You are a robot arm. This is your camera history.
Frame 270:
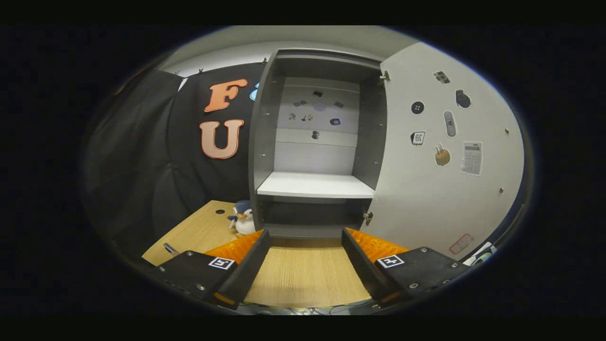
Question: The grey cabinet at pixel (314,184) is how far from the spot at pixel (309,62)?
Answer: About 0.536 meters

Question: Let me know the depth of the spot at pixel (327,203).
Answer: About 0.782 meters

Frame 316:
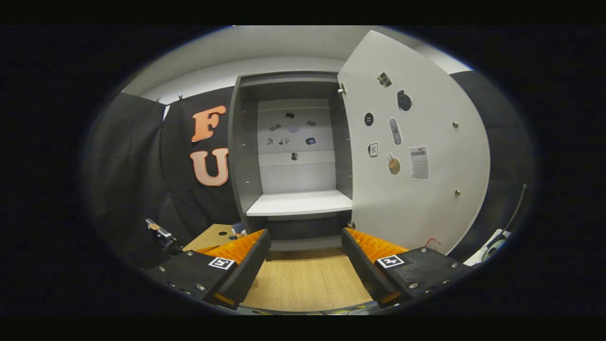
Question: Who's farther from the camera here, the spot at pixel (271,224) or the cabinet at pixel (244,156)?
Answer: The spot at pixel (271,224)

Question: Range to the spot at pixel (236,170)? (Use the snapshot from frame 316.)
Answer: About 0.439 meters

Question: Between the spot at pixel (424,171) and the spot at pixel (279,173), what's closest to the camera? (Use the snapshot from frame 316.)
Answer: The spot at pixel (424,171)

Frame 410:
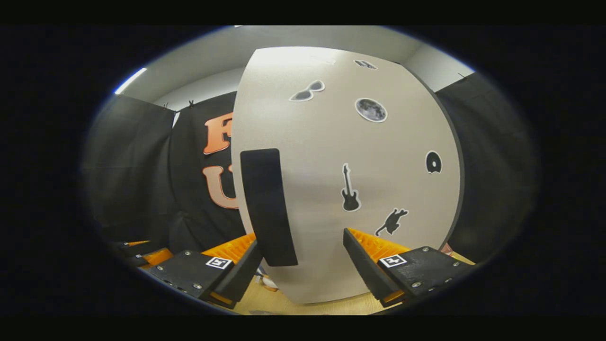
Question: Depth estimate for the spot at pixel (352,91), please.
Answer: About 0.157 meters

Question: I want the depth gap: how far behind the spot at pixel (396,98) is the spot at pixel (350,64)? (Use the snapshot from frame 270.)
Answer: About 0.103 meters

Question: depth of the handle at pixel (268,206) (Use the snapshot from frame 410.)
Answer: About 0.113 meters

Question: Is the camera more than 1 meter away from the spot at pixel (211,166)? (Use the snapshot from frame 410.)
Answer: Nope

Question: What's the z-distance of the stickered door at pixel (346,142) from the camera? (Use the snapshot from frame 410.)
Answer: About 0.157 meters

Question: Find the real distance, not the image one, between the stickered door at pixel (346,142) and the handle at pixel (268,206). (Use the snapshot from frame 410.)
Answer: About 0.110 meters

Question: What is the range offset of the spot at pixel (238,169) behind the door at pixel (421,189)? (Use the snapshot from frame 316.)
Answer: About 0.294 meters

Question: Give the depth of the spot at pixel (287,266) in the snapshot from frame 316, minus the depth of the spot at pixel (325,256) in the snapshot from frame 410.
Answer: 0.353 meters

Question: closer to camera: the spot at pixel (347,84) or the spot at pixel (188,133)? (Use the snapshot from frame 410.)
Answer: The spot at pixel (347,84)

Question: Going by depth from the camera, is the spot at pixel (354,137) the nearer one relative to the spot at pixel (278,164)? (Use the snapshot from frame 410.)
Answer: Nope

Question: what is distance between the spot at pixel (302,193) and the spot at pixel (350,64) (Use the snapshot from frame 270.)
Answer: About 0.559 meters

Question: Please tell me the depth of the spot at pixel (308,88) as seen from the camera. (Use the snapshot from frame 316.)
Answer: About 0.528 meters

